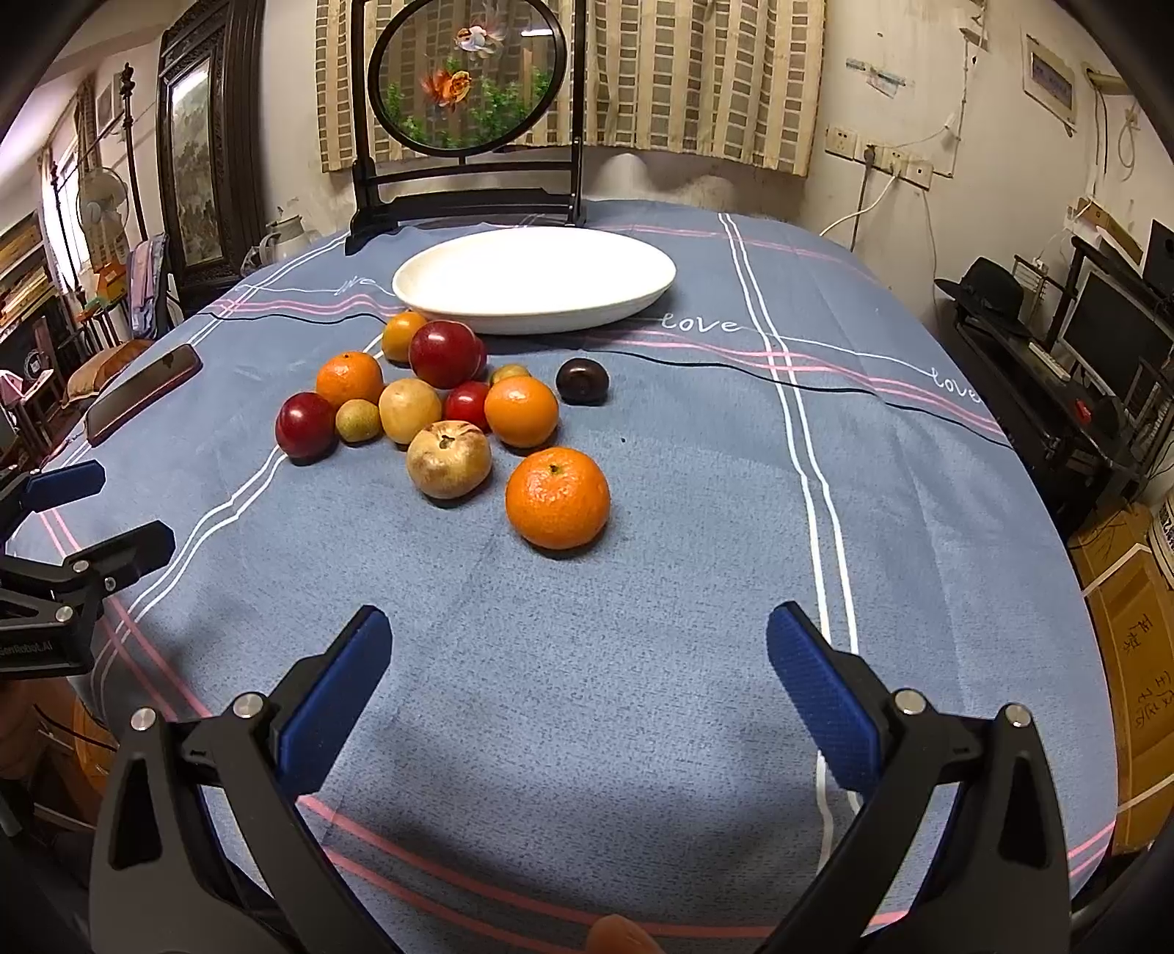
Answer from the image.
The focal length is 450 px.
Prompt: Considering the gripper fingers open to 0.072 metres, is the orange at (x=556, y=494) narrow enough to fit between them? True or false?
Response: true

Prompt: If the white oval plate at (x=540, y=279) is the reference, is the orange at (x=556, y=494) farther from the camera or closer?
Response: closer

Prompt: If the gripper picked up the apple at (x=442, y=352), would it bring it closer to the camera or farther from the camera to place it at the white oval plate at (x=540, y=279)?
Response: farther

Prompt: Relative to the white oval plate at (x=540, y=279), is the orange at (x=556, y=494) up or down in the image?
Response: down

